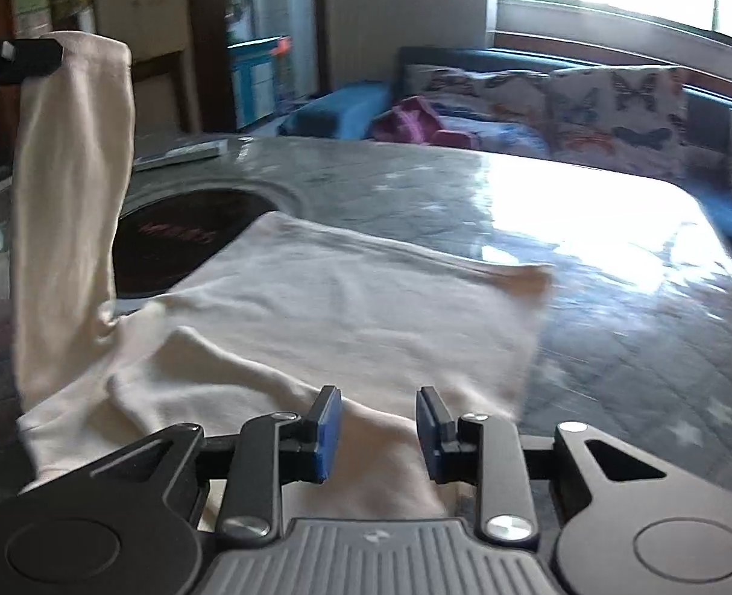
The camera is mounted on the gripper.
The garment at x=352, y=305 sits 12.7 inches from the camera.
The grey quilted desk at x=618, y=305 sits 12.5 inches from the camera.
Pixel x=334, y=316 sits 12.3 inches from the camera.
Pixel x=676, y=30 sits 67.6 inches from the camera.
Pixel x=214, y=125 sits 97.4 inches from the camera.
Pixel x=573, y=8 sits 74.9 inches from the camera.
The distance between the lens and pixel x=424, y=331 is 11.6 inches.
